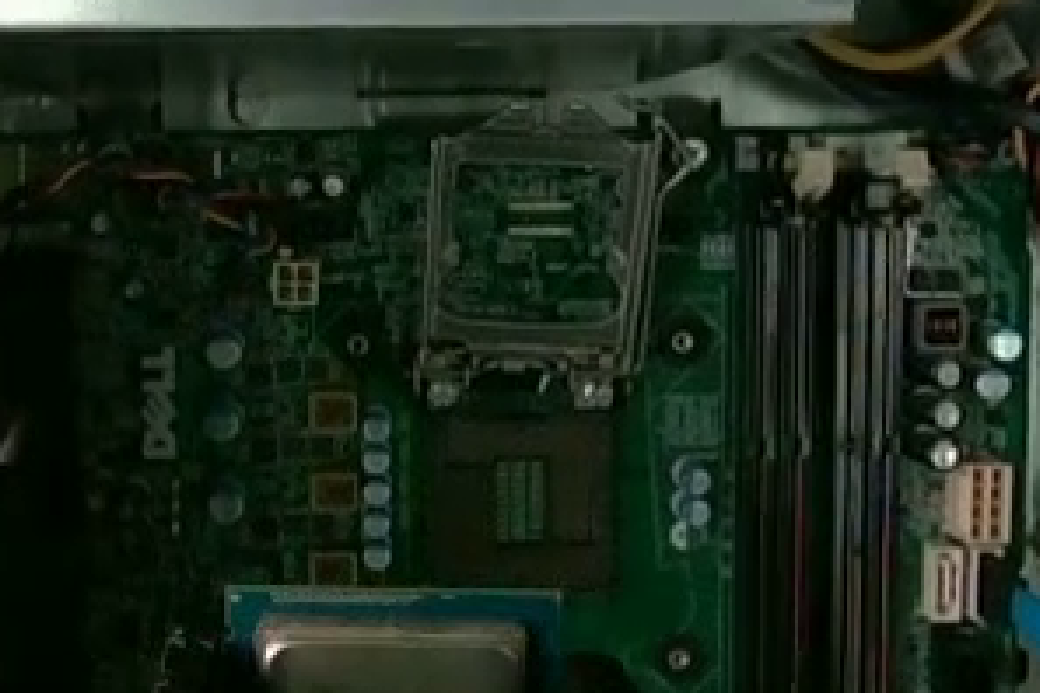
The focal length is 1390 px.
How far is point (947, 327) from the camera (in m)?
0.314
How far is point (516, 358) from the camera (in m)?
0.314
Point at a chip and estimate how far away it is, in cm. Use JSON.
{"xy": [520, 481], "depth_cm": 32.1}
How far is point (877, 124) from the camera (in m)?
0.318
